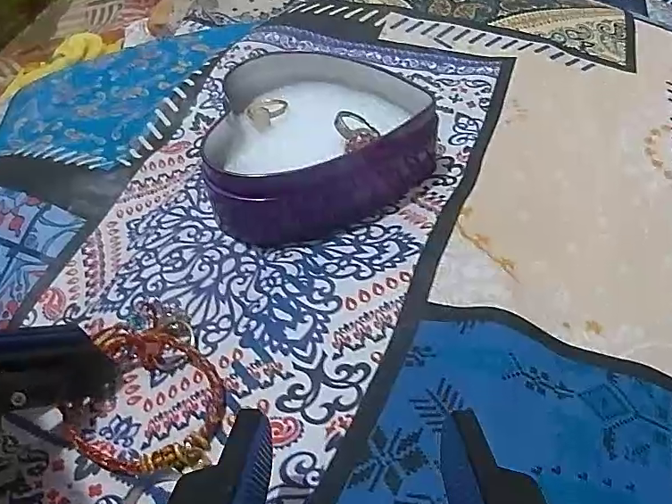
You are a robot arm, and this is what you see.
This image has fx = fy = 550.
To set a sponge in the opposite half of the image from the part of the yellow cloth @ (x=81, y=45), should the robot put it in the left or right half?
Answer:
right
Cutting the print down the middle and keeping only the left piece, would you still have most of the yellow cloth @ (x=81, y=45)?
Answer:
yes
